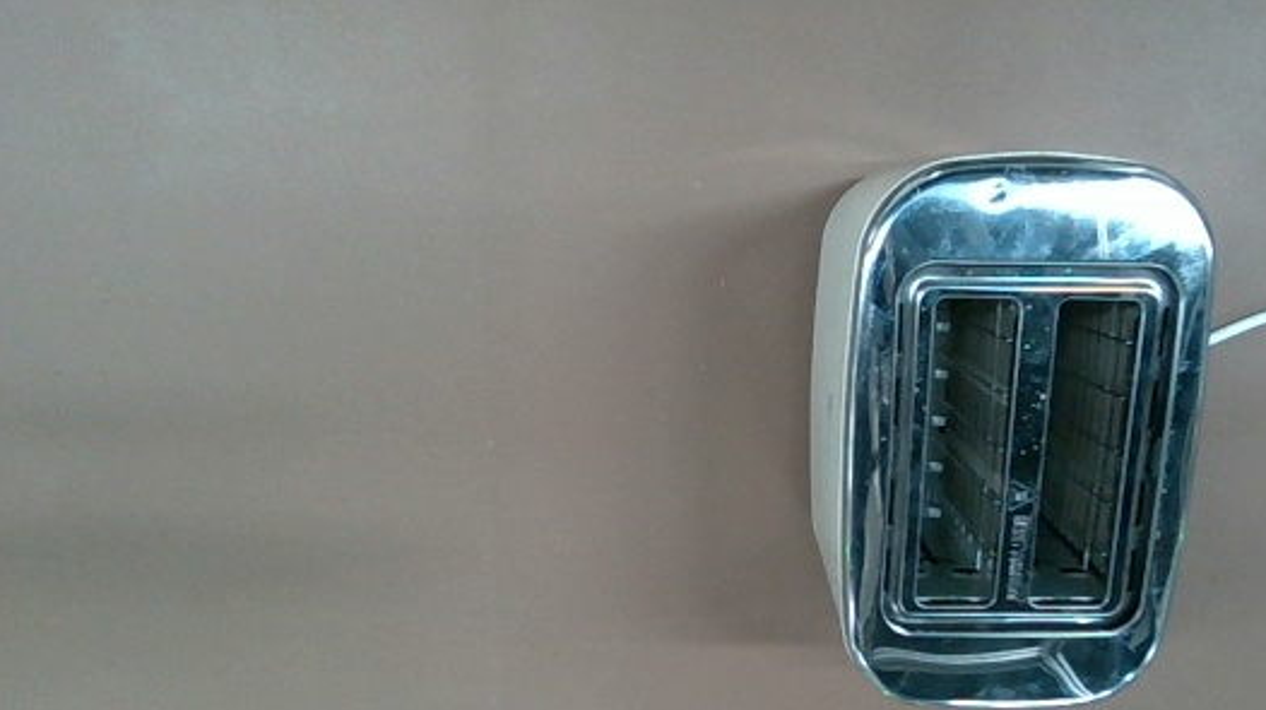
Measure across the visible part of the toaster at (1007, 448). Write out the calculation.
Actual size ≈ 24.5 cm
Edge pixels: (1001, 705), (1016, 152)
Apparent size = sqrt((1016 - 1001)^2 + (705 - 152)^2) = 553 px
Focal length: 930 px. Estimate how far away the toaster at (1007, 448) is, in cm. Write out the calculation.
Distance = focal length * actual size / apparent size = 930 * 24.5 / 553 = 41.2 cm
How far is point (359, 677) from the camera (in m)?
0.62
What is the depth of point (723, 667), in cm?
62.2
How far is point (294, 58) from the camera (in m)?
0.52
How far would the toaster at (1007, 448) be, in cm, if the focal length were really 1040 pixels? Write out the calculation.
Distance = focal length * actual size / apparent size = 1040 * 24.5 / 553 = 46.1 cm
